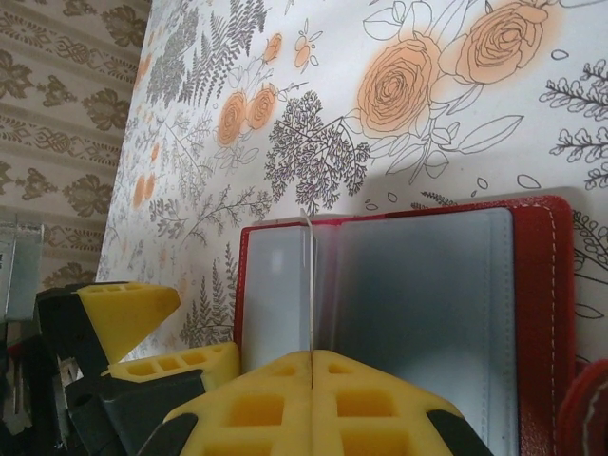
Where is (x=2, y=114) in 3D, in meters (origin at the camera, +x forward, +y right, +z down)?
(0.512, -0.425, -0.158)

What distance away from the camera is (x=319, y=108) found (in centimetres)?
18.6

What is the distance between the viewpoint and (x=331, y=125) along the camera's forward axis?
0.177m

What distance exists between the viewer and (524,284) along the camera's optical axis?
9.5 cm

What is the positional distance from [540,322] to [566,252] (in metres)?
0.018

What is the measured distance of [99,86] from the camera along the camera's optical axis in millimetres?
583

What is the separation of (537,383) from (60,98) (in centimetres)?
67.2

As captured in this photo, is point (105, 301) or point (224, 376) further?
point (105, 301)

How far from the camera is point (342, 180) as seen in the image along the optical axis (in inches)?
6.46

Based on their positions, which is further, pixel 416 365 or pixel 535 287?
pixel 416 365

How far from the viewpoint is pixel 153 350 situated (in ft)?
1.014

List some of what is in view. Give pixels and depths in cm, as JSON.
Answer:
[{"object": "edge-on card", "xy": [311, 285], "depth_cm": 15.8}, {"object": "open red wallet", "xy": [545, 285], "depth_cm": 9.1}]

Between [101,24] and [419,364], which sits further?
[101,24]

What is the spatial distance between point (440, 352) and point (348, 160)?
0.291 ft

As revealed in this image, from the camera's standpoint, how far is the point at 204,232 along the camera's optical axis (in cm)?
26.8

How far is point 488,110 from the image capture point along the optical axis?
0.384 feet

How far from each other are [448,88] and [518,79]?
2.3 cm

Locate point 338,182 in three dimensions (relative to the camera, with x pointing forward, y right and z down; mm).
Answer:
(166, 14, -20)
